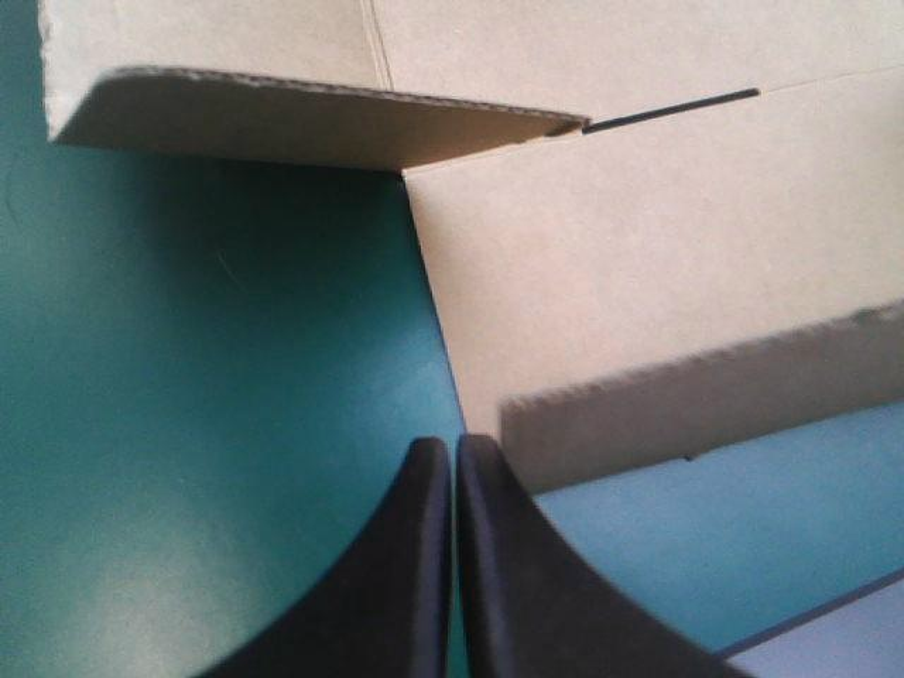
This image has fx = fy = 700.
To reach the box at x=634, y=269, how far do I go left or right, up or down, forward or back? Right 2.2 inches / up 0.2 inches / forward 4.0 inches.
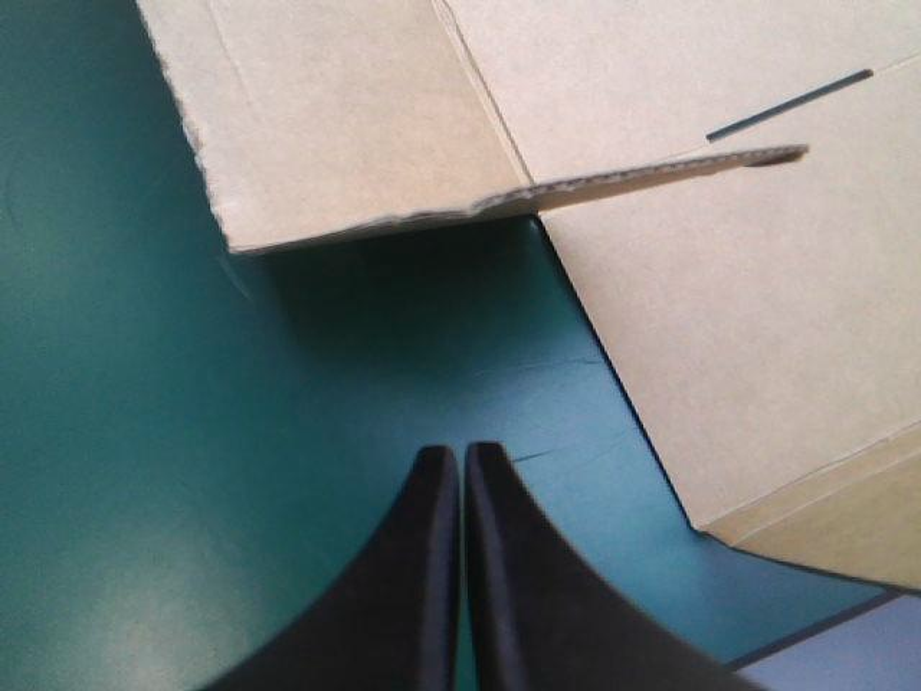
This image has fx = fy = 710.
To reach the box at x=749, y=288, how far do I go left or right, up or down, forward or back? Right 3.4 inches / up 0.1 inches / forward 3.9 inches.
